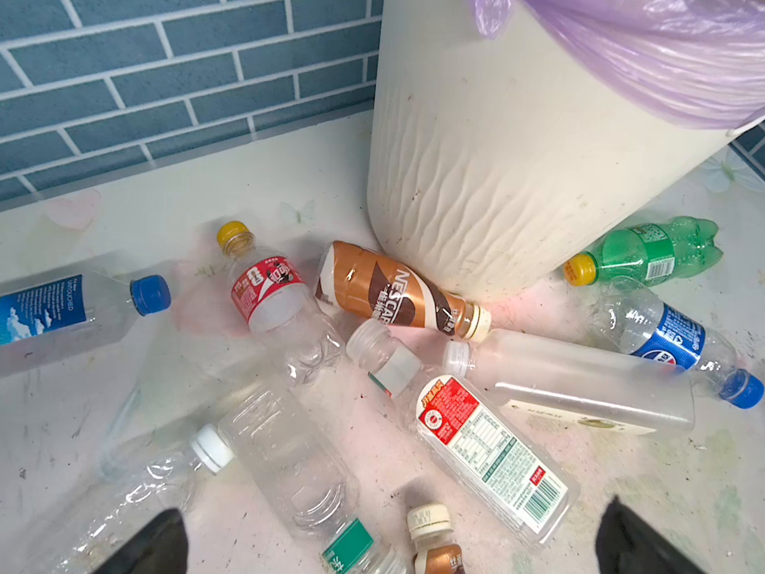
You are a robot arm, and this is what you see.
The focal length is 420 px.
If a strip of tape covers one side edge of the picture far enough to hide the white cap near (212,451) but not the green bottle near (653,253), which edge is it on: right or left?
left
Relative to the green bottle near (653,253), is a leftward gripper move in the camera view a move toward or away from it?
away from
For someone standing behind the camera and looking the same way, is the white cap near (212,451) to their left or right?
left
